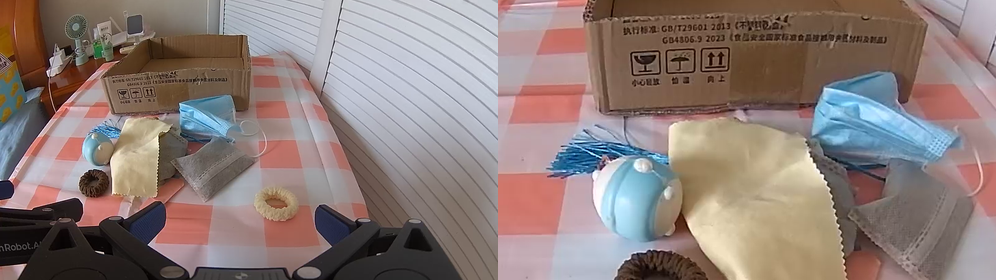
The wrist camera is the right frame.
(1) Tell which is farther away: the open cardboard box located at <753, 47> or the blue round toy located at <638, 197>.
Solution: The open cardboard box.
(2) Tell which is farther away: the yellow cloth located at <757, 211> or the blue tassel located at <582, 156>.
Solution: The blue tassel.
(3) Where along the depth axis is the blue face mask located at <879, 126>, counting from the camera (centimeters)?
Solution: Around 29.2 cm.
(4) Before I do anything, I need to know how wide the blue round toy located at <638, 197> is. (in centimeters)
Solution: Around 4.6 cm.
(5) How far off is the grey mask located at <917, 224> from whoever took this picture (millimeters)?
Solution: Around 266 mm.
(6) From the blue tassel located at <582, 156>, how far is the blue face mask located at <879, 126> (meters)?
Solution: Around 0.191 m.
